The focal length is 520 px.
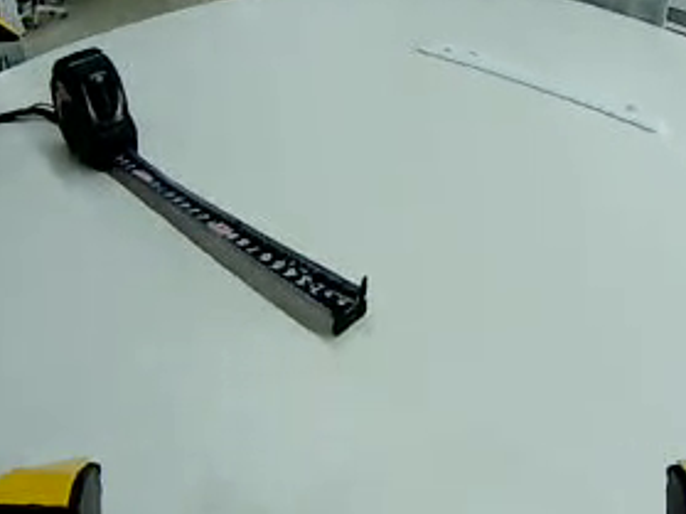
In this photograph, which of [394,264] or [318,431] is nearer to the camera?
[318,431]

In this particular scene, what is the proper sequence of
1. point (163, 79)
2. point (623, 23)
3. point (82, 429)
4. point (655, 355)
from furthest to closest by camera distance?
1. point (623, 23)
2. point (163, 79)
3. point (655, 355)
4. point (82, 429)

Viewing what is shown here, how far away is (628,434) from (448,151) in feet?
0.866

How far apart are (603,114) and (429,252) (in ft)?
1.033

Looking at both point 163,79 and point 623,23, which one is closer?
point 163,79

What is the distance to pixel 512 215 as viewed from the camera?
1.112 feet

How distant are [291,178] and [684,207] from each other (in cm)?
31.1

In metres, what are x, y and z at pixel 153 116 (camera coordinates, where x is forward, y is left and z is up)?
(0.453, 0.178, 0.129)

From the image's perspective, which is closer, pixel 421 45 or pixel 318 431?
pixel 318 431

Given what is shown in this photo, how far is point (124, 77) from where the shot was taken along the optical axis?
54.0 cm

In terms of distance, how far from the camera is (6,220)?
0.332 m

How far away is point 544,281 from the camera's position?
0.947 ft

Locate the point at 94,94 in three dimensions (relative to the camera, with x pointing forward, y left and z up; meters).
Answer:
(0.351, 0.190, 0.120)

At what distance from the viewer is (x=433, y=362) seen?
24.6 centimetres

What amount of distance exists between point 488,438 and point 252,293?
0.473ft

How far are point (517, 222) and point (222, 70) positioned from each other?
0.380 metres

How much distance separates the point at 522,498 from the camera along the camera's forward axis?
189 mm

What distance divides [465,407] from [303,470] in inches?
3.07

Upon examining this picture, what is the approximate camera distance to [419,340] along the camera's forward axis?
25.7 cm

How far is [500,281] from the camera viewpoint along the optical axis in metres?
0.290

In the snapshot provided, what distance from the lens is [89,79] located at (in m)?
0.347

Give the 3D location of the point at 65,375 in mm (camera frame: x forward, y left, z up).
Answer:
(233, 141, -61)

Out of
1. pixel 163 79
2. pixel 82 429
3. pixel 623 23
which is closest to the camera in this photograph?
pixel 82 429
